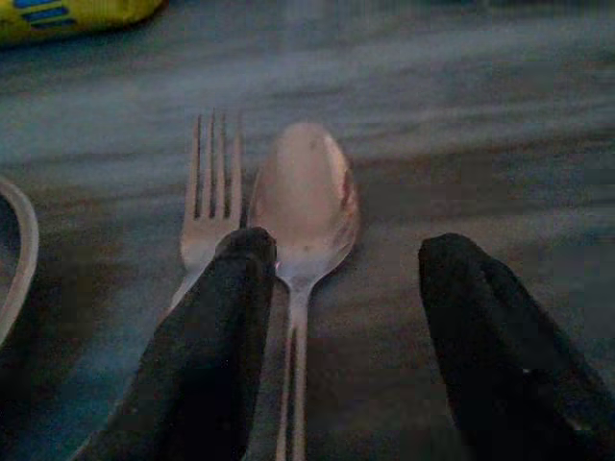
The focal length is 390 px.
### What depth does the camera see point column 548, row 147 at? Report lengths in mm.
about 158 mm

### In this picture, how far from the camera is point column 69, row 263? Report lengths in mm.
about 141 mm

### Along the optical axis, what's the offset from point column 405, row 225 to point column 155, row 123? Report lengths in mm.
about 62 mm

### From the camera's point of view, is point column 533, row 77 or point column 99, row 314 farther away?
point column 533, row 77

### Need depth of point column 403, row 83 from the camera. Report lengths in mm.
about 204 mm

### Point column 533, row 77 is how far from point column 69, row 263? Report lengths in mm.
about 224 mm

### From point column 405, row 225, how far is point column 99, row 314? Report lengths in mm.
about 106 mm

